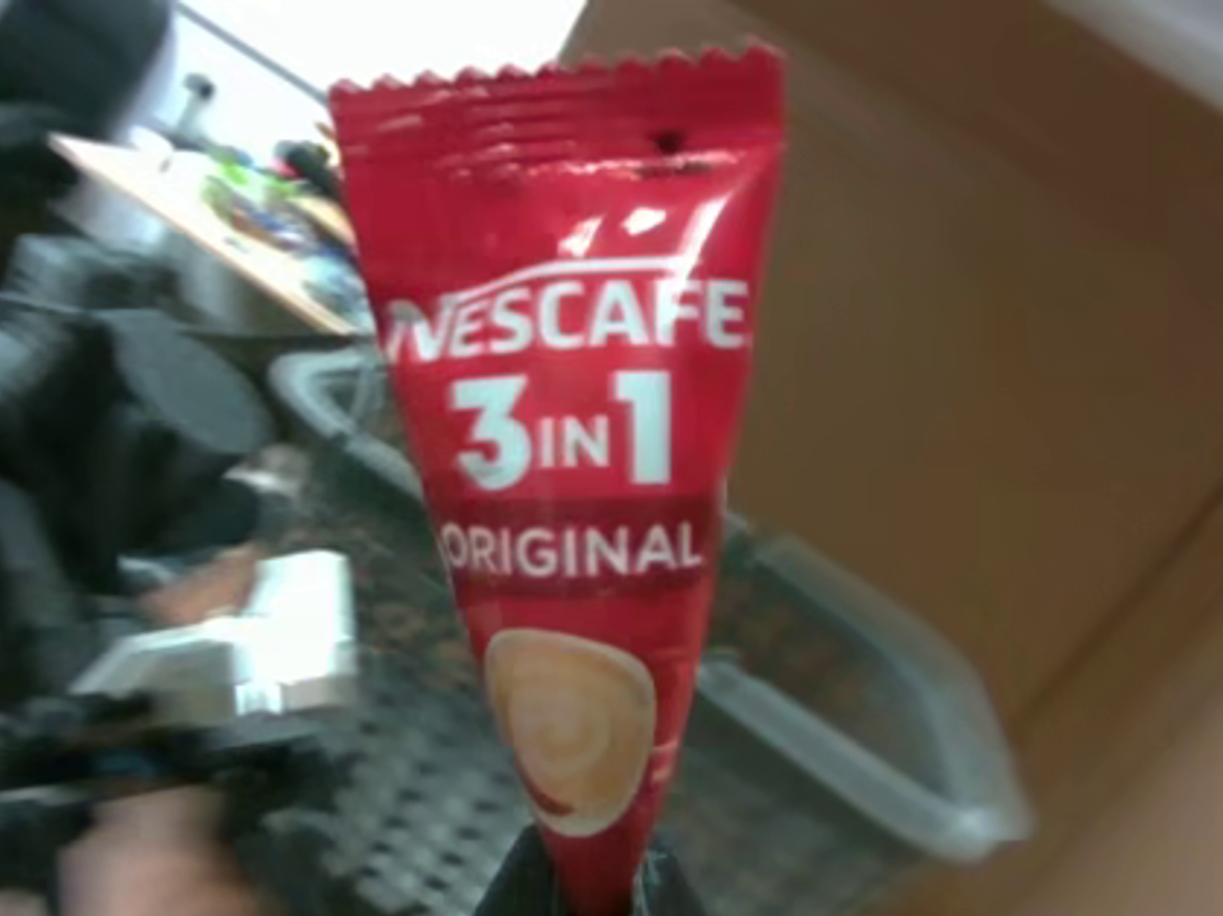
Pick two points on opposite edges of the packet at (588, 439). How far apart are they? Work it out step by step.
Real span ≈ 6.4 cm
Edge pixels: (554, 68), (631, 885)
Span in pixels = √((631 - 554)² + (885 - 68)²) = 821 px
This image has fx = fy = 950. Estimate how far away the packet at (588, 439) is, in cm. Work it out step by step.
Depth = focal length · real span / span in pixels = 950 · 6.4 / 821 = 7.4 cm
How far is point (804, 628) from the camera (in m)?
0.674
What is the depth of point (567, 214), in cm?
7.0
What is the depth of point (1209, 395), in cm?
78.8
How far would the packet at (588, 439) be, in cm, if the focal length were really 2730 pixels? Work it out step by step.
Depth = focal length · real span / span in pixels = 2730 · 6.4 / 821 = 21.3 cm
